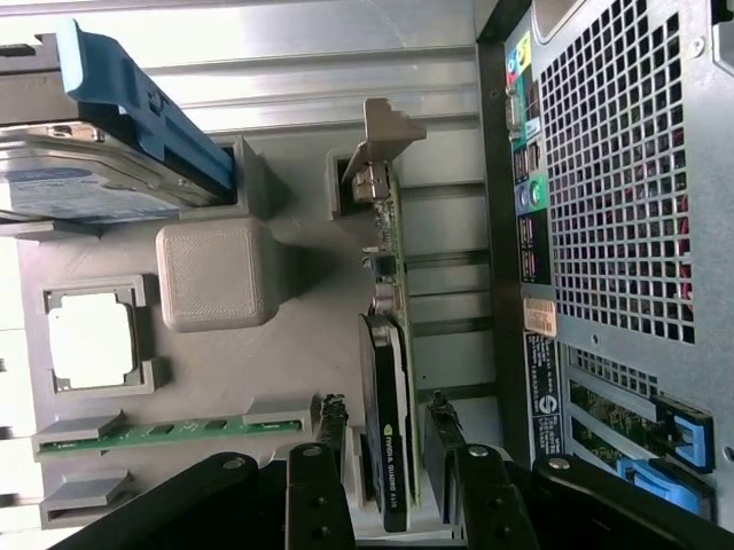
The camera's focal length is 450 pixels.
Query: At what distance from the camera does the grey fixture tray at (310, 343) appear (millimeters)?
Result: 261 mm
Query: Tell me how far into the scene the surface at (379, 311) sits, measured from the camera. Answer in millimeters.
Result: 196 mm
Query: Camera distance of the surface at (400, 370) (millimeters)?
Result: 183 mm
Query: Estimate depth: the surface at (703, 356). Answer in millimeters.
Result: 121 mm
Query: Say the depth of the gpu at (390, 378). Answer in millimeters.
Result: 183 mm
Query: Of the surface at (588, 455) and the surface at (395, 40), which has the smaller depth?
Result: The surface at (588, 455)
